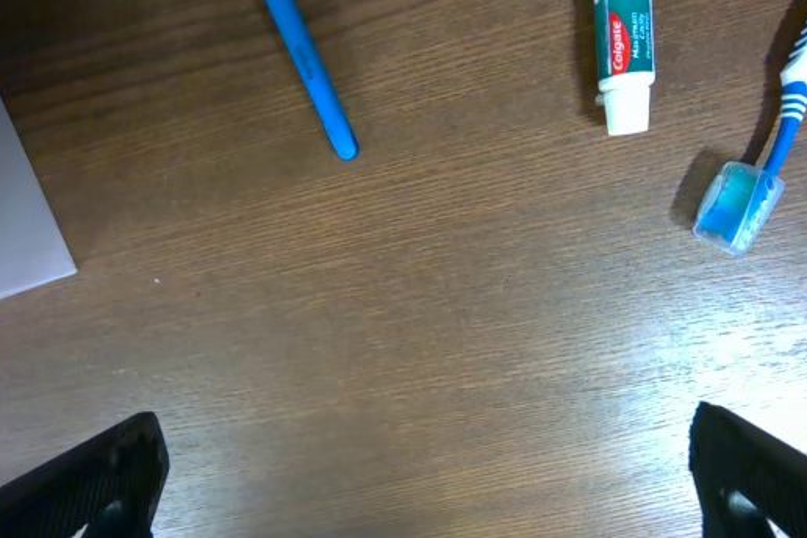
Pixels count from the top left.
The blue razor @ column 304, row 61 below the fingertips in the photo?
no
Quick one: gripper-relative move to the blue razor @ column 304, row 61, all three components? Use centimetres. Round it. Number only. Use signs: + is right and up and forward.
[-5, +6, +17]
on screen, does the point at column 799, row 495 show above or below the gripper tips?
below
